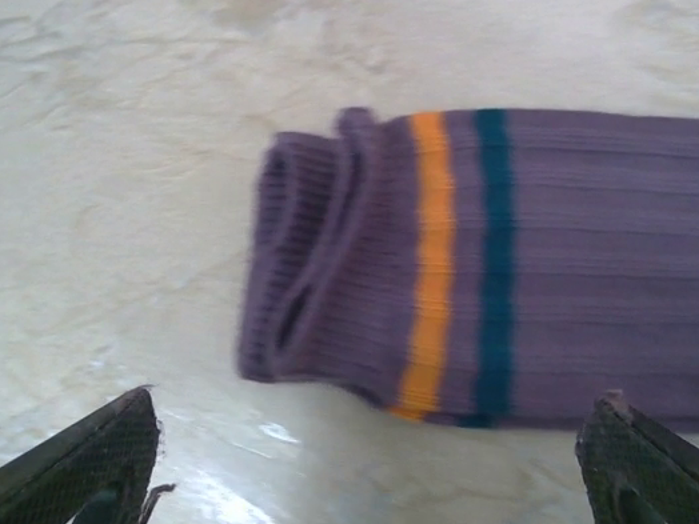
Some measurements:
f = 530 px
the purple sock near [611, 262] depth (from camera): 6 inches
the point at [66, 496] camera range: 3 inches
sensor-to-point at [472, 155] distance: 6 inches
lens-to-point at [394, 367] distance: 6 inches
the purple sock near [611, 262] to the point at [674, 206] straight line: 1 inch
